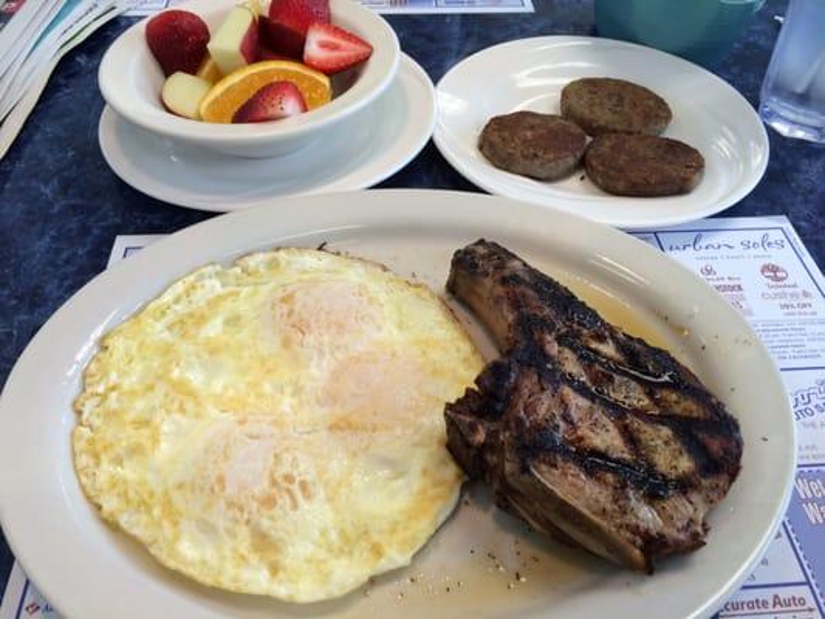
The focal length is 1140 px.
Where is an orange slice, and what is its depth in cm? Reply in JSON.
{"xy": [259, 79], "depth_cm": 57.4}
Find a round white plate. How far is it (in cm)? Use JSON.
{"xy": [282, 174], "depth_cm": 57.3}
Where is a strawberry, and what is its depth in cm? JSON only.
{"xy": [271, 104], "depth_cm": 55.3}
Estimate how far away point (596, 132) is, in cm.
62.1
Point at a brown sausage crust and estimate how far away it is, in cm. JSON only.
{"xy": [643, 164], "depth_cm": 58.2}
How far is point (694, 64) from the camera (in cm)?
66.8
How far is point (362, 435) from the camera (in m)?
0.454
